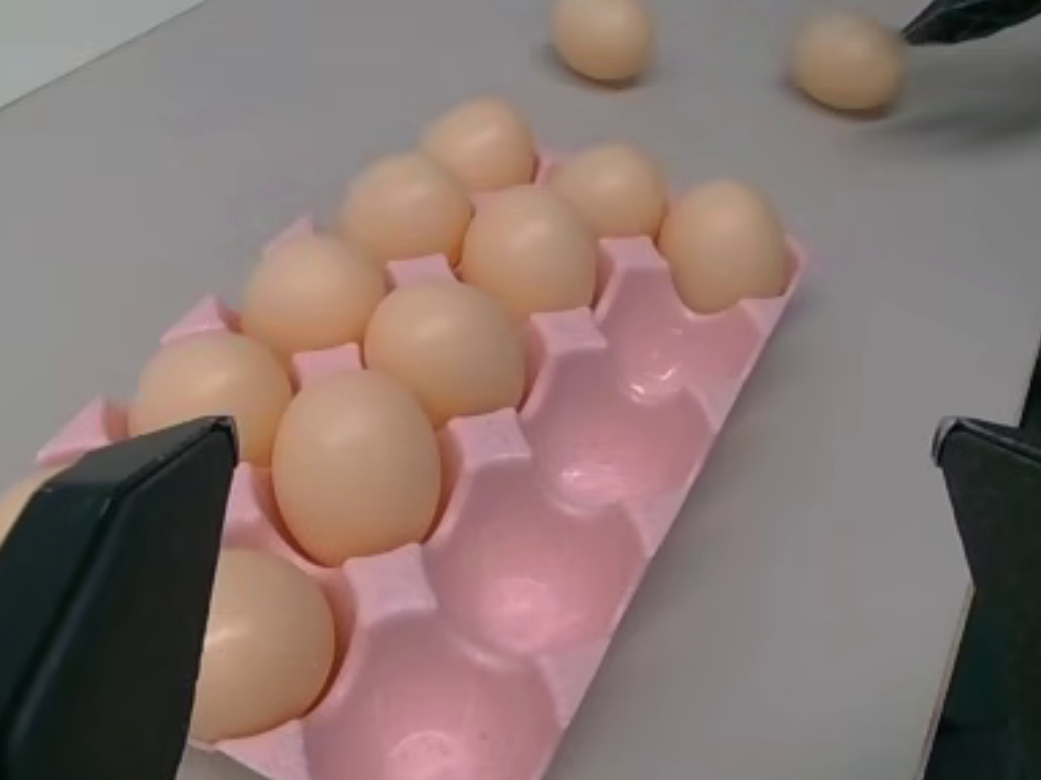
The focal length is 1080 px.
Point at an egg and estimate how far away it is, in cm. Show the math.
Position in the image: (273, 623)
Endpoints: (256, 733), (283, 561)
Apparent span = √((283 - 256)² + (733 - 561)²) = 174 px
Real span ≈ 3.3 cm
Distance from the camera = focal length · real span / apparent span = 1080 · 3.3 / 174 = 20.5 cm
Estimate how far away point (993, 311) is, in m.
0.357
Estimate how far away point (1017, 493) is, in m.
0.090
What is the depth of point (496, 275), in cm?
28.8
